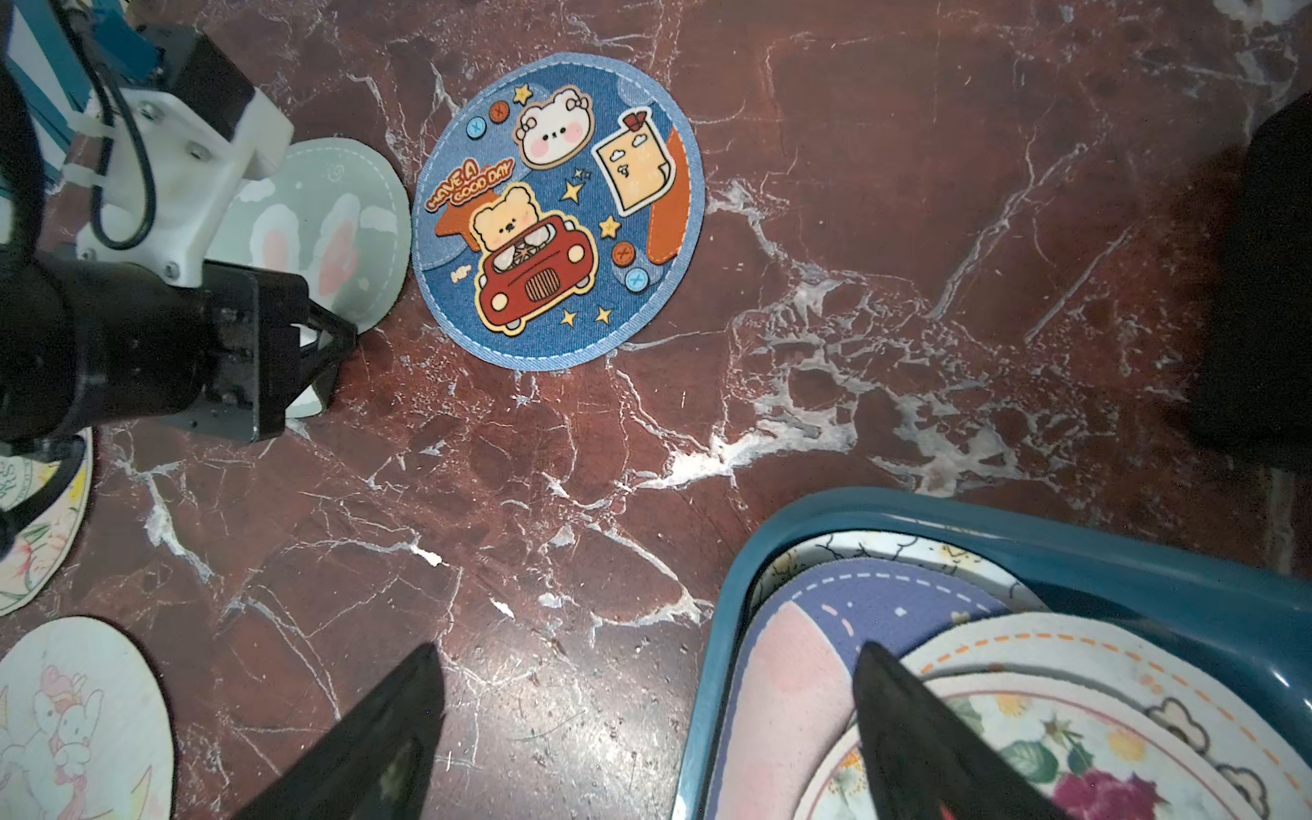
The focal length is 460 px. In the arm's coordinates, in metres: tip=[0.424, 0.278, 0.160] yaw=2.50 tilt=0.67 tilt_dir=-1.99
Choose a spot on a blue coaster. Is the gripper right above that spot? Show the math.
Blue coaster: at (562, 183)
Spot straight below the gripper: (693, 568)
Offset right in the image ~ -0.074 m
Offset up in the image ~ 0.203 m
Image right, in the arm's axes = (cos(yaw), sin(yaw)) = (cos(2.50), sin(2.50)) = (-0.801, 0.598)
Image up, in the arm's axes = (-sin(yaw), cos(yaw)) = (-0.598, -0.801)
Move = offset right * image right + offset up * image up = -0.074 * (-0.801, 0.598) + 0.203 * (-0.598, -0.801) = (-0.062, -0.207) m
New position = tip + move = (0.424, 0.278) + (-0.062, -0.207) = (0.362, 0.071) m
Distance to move = sqrt((-0.062)**2 + (-0.207)**2) = 0.216 m
Lined up (within 0.02 m)? 0.216 >= 0.02, so no
